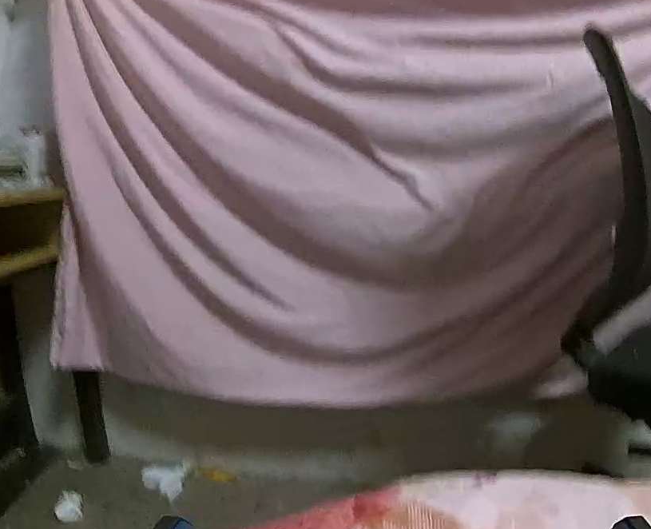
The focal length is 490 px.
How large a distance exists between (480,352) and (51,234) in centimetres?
97.1

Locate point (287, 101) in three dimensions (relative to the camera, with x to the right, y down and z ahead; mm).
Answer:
(-82, -328, 942)

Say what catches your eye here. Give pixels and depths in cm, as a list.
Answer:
- pink sheet (395, 178): 93.8 cm

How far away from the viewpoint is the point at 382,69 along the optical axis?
0.912m

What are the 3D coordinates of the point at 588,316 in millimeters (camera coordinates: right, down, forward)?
(372, 60, 627)

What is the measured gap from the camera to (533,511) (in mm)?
242

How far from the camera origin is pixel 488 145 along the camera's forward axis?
2.990 ft

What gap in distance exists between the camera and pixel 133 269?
0.981 m

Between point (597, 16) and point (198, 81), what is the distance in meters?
0.833

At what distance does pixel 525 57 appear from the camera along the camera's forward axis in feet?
2.896

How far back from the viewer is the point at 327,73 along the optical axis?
3.027 ft

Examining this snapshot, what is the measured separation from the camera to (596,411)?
38.52 inches

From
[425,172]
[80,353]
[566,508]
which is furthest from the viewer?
[80,353]

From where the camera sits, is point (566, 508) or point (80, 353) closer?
point (566, 508)

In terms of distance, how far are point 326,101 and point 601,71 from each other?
511 millimetres

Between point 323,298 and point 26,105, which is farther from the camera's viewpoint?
point 26,105

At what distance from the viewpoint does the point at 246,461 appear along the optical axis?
44.58 inches

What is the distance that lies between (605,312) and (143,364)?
2.965ft
